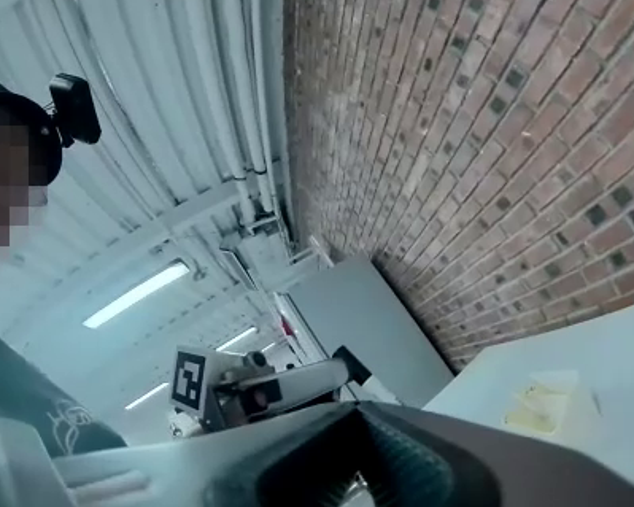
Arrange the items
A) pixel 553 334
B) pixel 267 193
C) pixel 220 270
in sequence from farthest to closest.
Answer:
pixel 220 270 > pixel 267 193 > pixel 553 334

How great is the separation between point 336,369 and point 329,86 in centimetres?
121.2

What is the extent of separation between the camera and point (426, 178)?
78.9 centimetres

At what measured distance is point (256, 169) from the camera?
1812 mm

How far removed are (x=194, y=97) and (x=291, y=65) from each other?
752 mm

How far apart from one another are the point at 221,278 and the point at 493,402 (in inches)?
140.15

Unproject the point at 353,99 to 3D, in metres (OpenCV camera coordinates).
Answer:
(0.134, -0.650, 0.928)

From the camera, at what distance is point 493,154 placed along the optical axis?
0.526m

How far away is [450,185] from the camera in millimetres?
705

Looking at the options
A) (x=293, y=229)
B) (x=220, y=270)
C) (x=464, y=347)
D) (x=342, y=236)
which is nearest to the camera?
(x=464, y=347)

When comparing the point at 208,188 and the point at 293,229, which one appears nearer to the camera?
the point at 208,188

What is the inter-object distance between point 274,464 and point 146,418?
17.968 feet

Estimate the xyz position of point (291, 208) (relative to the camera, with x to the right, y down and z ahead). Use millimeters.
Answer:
(-266, -461, 2516)

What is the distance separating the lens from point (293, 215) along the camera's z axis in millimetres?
2575

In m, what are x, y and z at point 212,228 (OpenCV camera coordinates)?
(-1.157, -0.291, 2.626)

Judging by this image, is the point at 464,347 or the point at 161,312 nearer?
the point at 464,347

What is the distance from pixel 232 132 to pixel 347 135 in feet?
2.609

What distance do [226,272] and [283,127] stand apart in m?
2.315

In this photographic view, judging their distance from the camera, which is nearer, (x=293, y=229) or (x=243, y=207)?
(x=243, y=207)

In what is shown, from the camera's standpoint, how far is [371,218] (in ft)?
4.116

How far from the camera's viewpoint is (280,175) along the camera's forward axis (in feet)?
7.258

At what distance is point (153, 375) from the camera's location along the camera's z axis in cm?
379.2

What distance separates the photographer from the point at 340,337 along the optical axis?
1.117m
